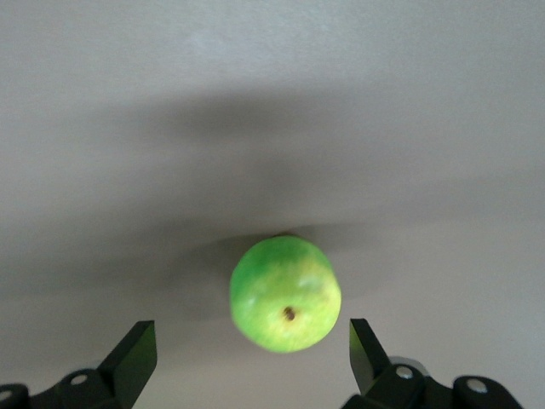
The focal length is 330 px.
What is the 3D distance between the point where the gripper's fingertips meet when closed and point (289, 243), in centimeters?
9.3

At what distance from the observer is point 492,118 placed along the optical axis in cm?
24.6

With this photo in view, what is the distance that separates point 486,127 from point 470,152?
0.021 meters

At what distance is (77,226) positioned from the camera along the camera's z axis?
262mm

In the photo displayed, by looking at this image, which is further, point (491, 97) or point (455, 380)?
point (491, 97)

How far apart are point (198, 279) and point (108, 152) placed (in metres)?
0.127

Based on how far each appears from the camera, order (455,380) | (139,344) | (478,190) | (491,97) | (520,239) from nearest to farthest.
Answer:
(455,380) < (139,344) < (491,97) < (478,190) < (520,239)

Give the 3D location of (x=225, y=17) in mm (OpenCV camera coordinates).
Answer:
(-32, -121, 211)

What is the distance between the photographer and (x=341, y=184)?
0.259 m

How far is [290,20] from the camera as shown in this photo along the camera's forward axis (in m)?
0.213

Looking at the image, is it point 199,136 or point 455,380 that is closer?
point 455,380

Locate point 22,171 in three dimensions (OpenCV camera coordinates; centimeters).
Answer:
(-18.8, -2.5, 24.3)

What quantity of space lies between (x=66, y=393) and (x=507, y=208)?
1.044 feet

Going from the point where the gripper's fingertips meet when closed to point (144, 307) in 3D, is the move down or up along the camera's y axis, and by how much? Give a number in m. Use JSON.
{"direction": "down", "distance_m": 0.031}

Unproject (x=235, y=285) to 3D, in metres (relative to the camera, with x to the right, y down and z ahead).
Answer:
(-0.029, 0.059, 0.242)

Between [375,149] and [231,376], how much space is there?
0.262 metres

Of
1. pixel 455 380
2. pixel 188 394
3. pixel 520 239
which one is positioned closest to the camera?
pixel 455 380

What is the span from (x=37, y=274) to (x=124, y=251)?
0.080 m

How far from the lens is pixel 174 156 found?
244 millimetres

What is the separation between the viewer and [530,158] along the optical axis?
0.259 meters

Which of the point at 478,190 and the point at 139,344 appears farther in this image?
the point at 478,190

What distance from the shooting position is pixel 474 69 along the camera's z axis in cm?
23.1

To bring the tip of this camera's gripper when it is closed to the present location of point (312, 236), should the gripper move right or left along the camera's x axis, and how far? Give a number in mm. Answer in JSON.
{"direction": "right", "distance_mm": 42}

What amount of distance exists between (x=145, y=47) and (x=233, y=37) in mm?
59

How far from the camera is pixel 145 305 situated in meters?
0.295

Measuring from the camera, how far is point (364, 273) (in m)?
0.293

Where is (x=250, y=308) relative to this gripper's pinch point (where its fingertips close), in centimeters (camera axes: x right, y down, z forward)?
(-0.6, 1.0, 6.2)
